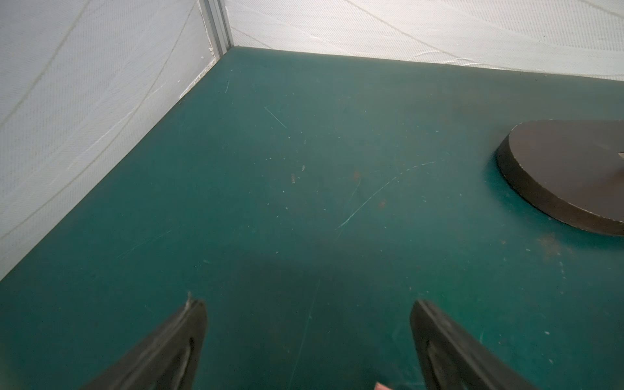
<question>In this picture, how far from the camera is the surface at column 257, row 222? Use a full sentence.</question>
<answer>The distance between the camera and the surface at column 257, row 222 comes out to 18.8 cm.</answer>
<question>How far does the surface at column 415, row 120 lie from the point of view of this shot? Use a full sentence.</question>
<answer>The surface at column 415, row 120 lies at roughly 26.6 cm from the camera.</answer>
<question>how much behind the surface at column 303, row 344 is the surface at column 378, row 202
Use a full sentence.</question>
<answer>From the camera, the surface at column 378, row 202 is more distant than the surface at column 303, row 344 by 6.0 cm.</answer>
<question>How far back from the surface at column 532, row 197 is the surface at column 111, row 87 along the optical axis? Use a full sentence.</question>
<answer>The depth of the surface at column 111, row 87 exceeds that of the surface at column 532, row 197 by 7.7 cm.</answer>
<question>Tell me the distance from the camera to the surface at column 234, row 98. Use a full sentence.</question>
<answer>Measured from the camera, the surface at column 234, row 98 is 30.3 cm away.</answer>
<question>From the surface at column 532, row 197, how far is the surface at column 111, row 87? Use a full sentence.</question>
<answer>The real-world distance between the surface at column 532, row 197 and the surface at column 111, row 87 is approximately 45.3 cm.</answer>
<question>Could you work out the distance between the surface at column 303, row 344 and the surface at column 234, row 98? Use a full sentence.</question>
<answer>A string stretched from the surface at column 303, row 344 to the surface at column 234, row 98 would measure 28.5 cm.</answer>
